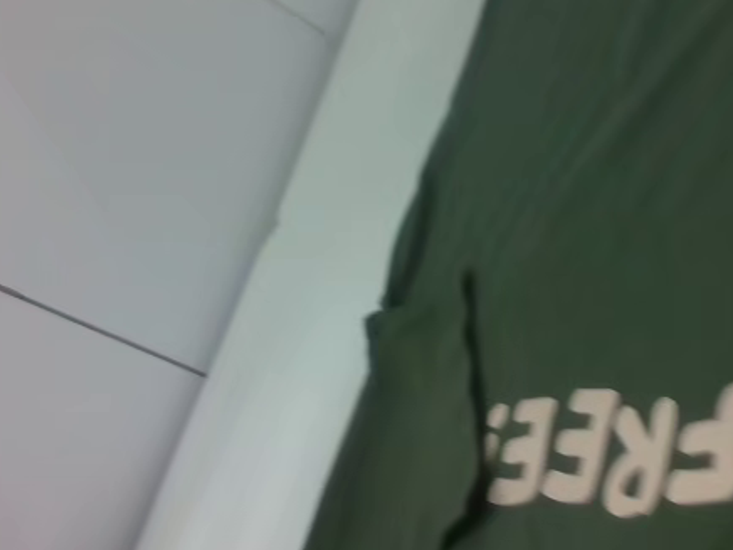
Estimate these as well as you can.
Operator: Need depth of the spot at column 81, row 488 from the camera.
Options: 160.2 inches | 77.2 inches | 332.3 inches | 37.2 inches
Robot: 37.2 inches
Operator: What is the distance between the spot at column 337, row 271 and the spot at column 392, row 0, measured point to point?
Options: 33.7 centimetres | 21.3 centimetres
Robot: 33.7 centimetres
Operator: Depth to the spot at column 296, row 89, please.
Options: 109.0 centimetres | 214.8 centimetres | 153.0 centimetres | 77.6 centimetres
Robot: 109.0 centimetres
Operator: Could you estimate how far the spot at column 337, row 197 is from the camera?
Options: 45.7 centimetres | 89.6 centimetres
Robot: 89.6 centimetres
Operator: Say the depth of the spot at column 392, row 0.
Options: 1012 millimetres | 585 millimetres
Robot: 1012 millimetres
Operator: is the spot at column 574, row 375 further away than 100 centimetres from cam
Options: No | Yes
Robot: No
